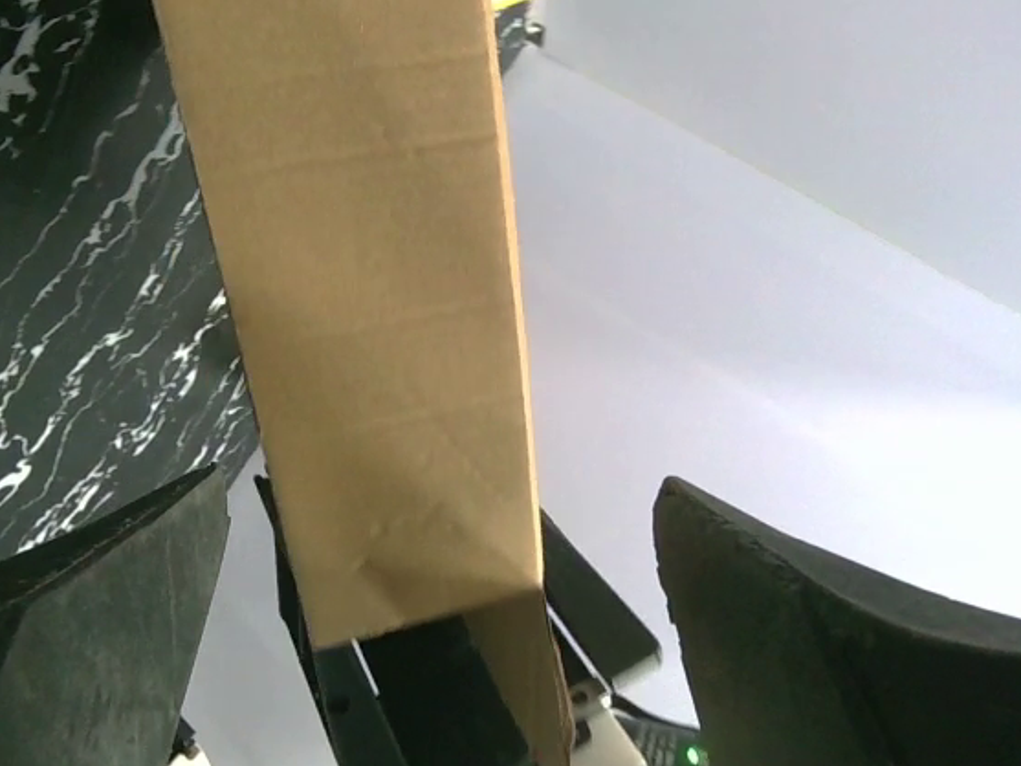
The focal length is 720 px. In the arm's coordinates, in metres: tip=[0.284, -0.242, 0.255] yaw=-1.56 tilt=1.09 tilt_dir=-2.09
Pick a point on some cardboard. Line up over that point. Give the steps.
Cardboard: pixel (338, 72)
Spot straight below the gripper: (349, 434)
Offset right in the image ≈ 0.051 m
Offset up in the image ≈ 0.038 m
Image right, in the arm's axes = (cos(yaw), sin(yaw)) = (cos(-1.56), sin(-1.56)) = (0.011, -1.000)
Image up, in the arm's axes = (-sin(yaw), cos(yaw)) = (1.000, 0.011)
Move = offset right × image right + offset up × image up = 0.051 × (0.011, -1.000) + 0.038 × (1.000, 0.011) = (0.039, -0.051) m
New position = tip + move = (0.284, -0.242) + (0.039, -0.051) = (0.323, -0.293) m
Length of the move = √(0.039² + (-0.051)²) = 0.064 m
Lined up already (within 0.02 m)? 0.064 ≥ 0.02, so no
